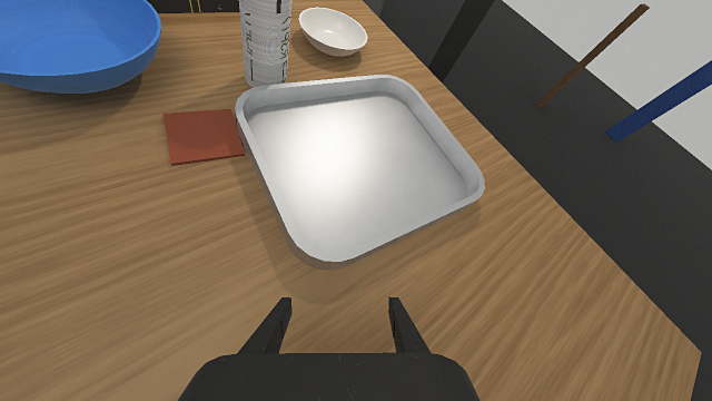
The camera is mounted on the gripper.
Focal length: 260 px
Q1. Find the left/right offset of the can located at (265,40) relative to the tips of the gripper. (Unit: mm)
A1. 88 mm left

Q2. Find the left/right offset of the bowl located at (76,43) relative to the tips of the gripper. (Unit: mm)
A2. 309 mm left

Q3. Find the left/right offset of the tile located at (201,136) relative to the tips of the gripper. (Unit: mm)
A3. 157 mm left

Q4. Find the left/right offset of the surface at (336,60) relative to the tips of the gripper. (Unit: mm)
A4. 20 mm left

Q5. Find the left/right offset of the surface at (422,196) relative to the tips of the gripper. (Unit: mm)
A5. 96 mm right

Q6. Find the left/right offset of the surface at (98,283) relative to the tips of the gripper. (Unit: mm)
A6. 187 mm left

